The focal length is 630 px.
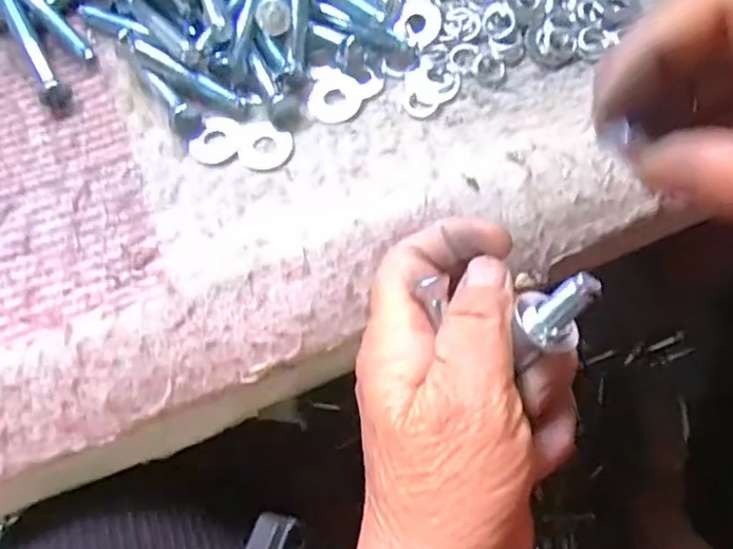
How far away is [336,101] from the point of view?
0.261m

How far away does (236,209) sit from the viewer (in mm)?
243

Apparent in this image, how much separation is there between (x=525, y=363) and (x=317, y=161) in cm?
11.4

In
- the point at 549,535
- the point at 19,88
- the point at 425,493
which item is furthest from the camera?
the point at 549,535

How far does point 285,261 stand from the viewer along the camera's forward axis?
9.03 inches

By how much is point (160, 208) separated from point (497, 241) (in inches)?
5.08

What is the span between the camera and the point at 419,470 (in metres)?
0.169

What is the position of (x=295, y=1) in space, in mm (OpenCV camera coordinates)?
(-30, -113, 263)

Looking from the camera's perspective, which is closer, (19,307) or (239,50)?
(19,307)

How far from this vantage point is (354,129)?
0.256m

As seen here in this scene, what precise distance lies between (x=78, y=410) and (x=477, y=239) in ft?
0.476

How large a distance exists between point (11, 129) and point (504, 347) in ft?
0.710

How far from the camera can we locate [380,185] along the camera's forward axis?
0.793ft

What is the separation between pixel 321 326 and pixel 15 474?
4.49 inches

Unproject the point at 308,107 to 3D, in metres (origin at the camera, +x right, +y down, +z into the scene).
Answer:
(-0.024, -0.068, 0.260)

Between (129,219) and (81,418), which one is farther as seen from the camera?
(129,219)

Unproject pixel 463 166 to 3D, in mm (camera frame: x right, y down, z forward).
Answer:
(37, -41, 241)

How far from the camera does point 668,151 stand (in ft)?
0.543

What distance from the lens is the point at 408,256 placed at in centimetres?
21.3

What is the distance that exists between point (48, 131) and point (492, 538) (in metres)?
0.228

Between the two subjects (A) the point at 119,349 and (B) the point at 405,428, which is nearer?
(B) the point at 405,428

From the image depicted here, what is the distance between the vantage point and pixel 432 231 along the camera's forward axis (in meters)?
0.215

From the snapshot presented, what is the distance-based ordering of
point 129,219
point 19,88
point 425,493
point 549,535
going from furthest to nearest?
point 549,535, point 19,88, point 129,219, point 425,493
